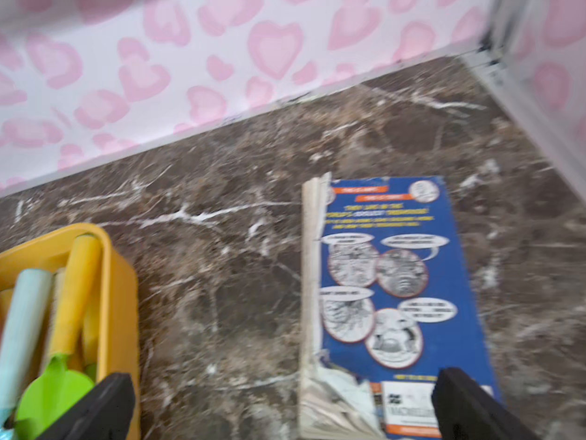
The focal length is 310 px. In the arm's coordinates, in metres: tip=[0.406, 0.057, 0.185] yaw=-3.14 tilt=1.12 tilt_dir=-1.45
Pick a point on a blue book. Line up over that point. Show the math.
Blue book: pixel (389, 310)
Where the gripper would land: (327, 430)
Offset right in the image ~ 0.052 m
Offset up in the image ~ 0.072 m
Image right, in the arm's axes = (cos(yaw), sin(yaw)) = (cos(-3.14), sin(-3.14)) = (-1.000, -0.002)
Image up, in the arm's axes = (-sin(yaw), cos(yaw)) = (0.002, -1.000)
Move = offset right * image right + offset up * image up = 0.052 * (-1.000, -0.002) + 0.072 * (0.002, -1.000) = (-0.052, -0.072) m
New position = tip + move = (0.406, 0.057) + (-0.052, -0.072) = (0.354, -0.015) m
Distance to move = sqrt((-0.052)**2 + (-0.072)**2) = 0.089 m
Lined up already (within 0.02 m)? 0.089 >= 0.02, so no
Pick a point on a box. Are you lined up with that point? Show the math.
Box: pixel (119, 301)
Where the gripper would land: (327, 430)
Offset right in the image ~ -0.171 m
Offset up in the image ~ 0.088 m
Image right, in the arm's axes = (cos(yaw), sin(yaw)) = (cos(-3.14), sin(-3.14)) = (-1.000, -0.002)
Image up, in the arm's axes = (-sin(yaw), cos(yaw)) = (0.002, -1.000)
Move = offset right * image right + offset up * image up = -0.171 * (-1.000, -0.002) + 0.088 * (0.002, -1.000) = (0.171, -0.088) m
New position = tip + move = (0.406, 0.057) + (0.171, -0.088) = (0.577, -0.031) m
Distance to move = sqrt(0.171**2 + (-0.088)**2) = 0.192 m
Lined up (within 0.02 m)? 0.192 >= 0.02, so no
